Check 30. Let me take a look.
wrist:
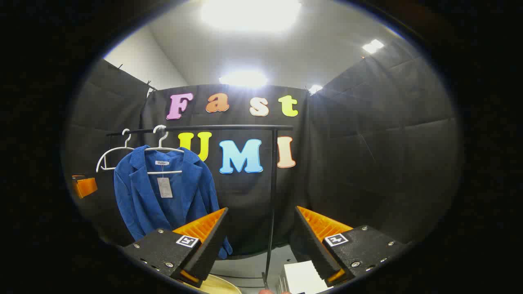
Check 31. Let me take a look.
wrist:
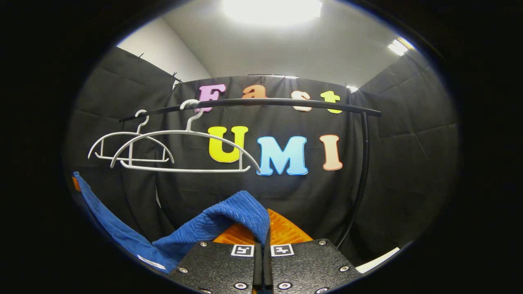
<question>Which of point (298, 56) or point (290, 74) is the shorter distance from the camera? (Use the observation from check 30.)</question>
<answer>point (298, 56)</answer>
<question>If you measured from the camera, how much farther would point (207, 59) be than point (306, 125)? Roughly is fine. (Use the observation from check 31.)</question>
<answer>0.84 meters</answer>
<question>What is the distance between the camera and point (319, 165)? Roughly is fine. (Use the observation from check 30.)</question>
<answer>0.95 meters</answer>
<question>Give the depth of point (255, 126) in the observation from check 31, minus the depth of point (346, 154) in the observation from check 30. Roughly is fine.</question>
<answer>0.27 meters</answer>
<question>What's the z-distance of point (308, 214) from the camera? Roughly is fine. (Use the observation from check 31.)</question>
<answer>0.80 meters</answer>
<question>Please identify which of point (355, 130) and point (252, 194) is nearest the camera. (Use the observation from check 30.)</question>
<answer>point (355, 130)</answer>
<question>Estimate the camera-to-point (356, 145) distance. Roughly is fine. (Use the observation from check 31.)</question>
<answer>0.84 meters</answer>
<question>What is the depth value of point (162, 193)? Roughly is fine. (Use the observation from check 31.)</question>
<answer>0.77 meters</answer>
